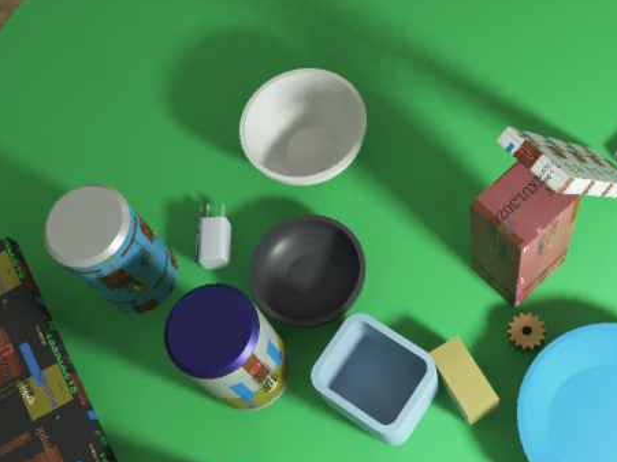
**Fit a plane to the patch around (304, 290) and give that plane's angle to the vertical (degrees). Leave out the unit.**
90

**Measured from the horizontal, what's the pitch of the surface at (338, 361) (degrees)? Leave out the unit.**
89

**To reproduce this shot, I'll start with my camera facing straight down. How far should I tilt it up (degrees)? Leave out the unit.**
24

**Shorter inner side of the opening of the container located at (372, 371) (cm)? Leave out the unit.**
5

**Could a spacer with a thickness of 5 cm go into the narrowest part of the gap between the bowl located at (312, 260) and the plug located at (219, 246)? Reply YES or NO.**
NO

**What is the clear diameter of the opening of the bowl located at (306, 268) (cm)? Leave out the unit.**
8

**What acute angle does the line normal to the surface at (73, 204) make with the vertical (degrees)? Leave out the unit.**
0

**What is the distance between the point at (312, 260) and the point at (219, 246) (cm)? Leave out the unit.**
8

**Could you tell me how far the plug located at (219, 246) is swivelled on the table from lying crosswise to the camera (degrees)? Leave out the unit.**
89

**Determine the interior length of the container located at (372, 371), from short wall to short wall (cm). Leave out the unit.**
6

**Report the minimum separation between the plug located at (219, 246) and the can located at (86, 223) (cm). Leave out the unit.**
2

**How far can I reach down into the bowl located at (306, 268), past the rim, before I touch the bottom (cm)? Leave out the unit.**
2

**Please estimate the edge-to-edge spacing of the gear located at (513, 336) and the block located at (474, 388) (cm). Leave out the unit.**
3

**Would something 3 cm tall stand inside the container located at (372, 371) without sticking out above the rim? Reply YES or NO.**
YES

